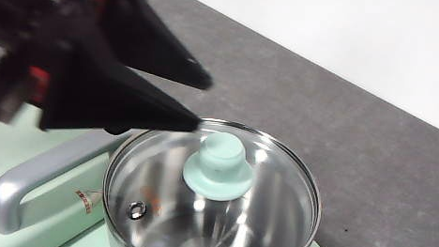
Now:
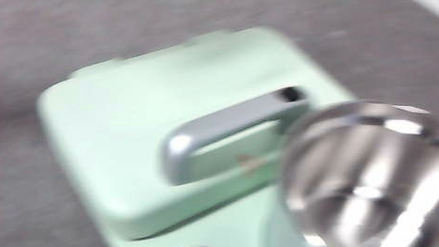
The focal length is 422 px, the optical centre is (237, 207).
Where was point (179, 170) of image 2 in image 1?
[10, 216]
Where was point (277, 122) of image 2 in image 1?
[108, 156]
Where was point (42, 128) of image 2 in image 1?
out of view
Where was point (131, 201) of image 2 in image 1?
out of view
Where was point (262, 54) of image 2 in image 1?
hidden
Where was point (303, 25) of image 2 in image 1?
hidden
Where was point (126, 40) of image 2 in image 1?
out of view
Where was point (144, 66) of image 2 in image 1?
out of view
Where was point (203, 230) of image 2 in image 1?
out of view
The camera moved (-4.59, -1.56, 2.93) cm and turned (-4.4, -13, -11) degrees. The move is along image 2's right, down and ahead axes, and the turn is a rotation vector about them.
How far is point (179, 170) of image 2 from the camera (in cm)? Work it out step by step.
Match in image 1: (10, 216)
Lens distortion: small
Corrected for the turn = (10, 216) rotated by (4.4, 13, 11) degrees = (126, 153)
Disparity in x = 126 - 179 = -53 px
Pixels from centre = 126 - 237 = -111 px
Depth = (focal length × move right - pixels from centre × move ahead) / disparity = (422 × (-4.59) - (-111) × 2.93) / (-53) = (-1936.98 - (-325.23)) / (-53) = -1611.75 / (-53) = 30.4 cm
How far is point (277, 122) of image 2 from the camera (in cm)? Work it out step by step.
Match in image 1: (108, 156)
Lens distortion: small
Corrected for the turn = (108, 156) rotated by (4.4, 13, 11) degrees = (221, 111)
Disparity in x = 221 - 277 = -56 px
Pixels from centre = 221 - 237 = -16 px
Depth = (focal length × move right - pixels from centre × move ahead) / disparity = (422 × (-4.59) - (-16) × 2.93) / (-56) = (-1936.98 - (-46.88)) / (-56) = -1890.1 / (-56) = 33.8 cm
